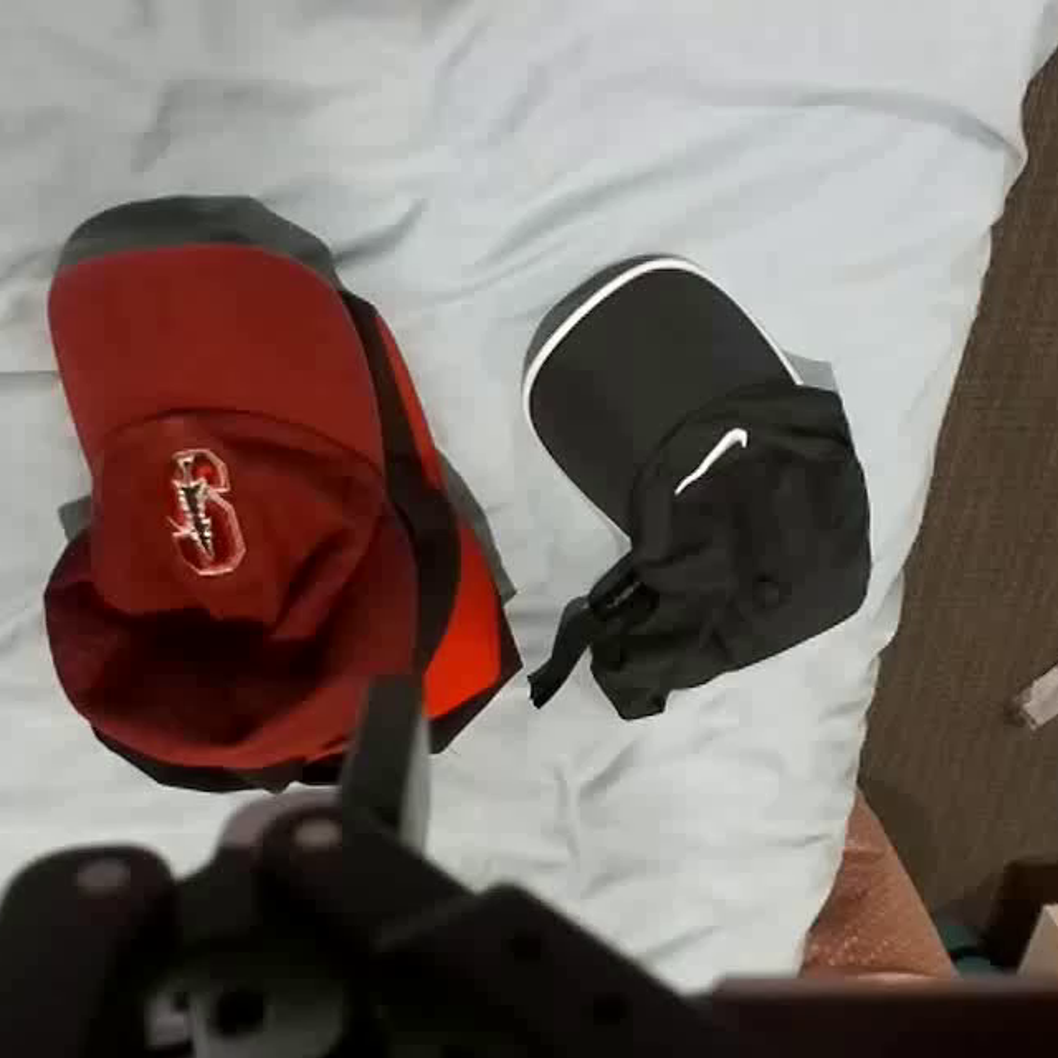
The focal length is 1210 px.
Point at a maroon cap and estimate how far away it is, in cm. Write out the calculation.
Location: (230, 600)
Endpoints: (231, 245), (231, 769)
Span in the image = 769 − 245 = 524 px
Real span ≈ 22.9 cm
Distance = focal length × real span / span in the image = 1210 × 22.9 / 524 = 52.9 cm
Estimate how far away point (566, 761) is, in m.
0.748
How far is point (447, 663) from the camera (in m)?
0.600
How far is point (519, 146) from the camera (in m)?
0.551
